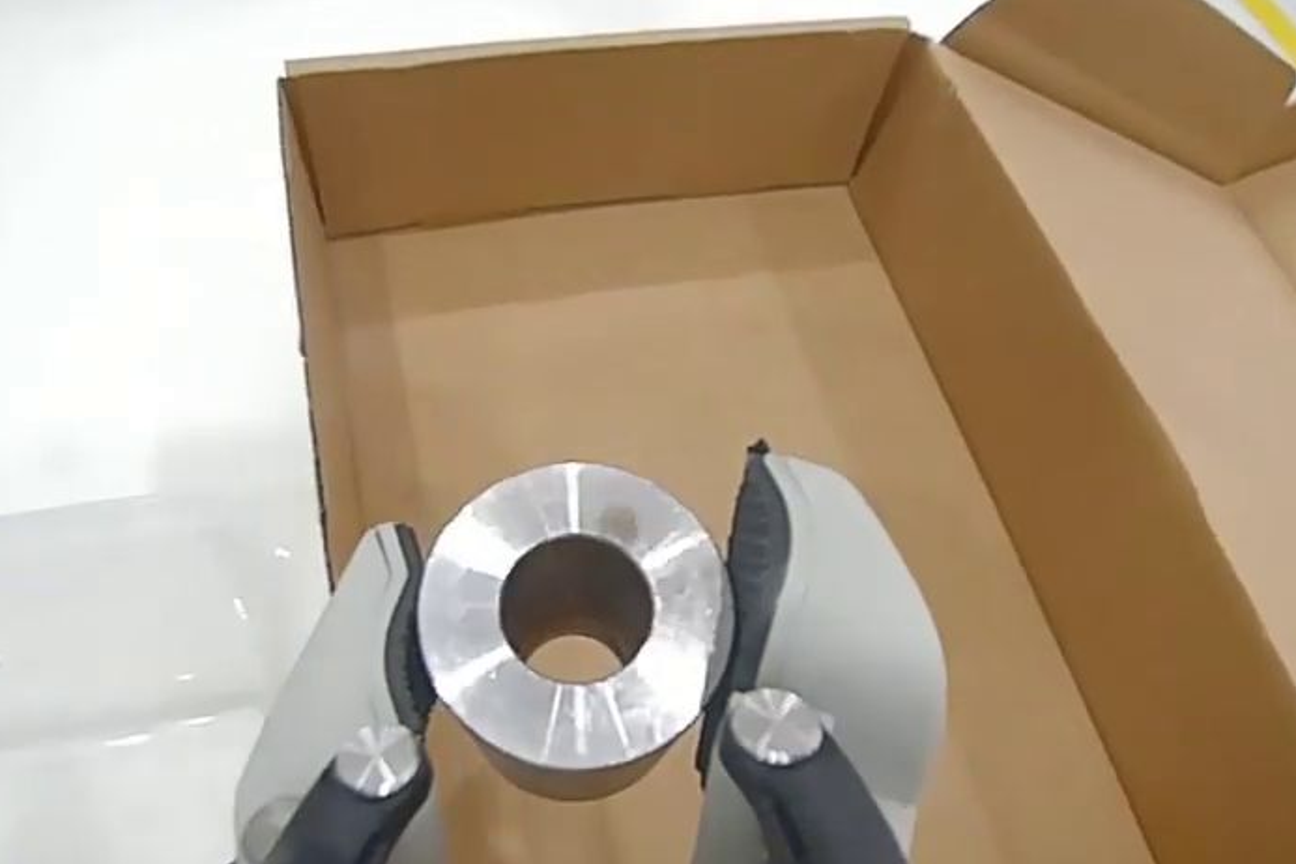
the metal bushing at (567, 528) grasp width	0.039 m
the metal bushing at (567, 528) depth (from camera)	0.115 m
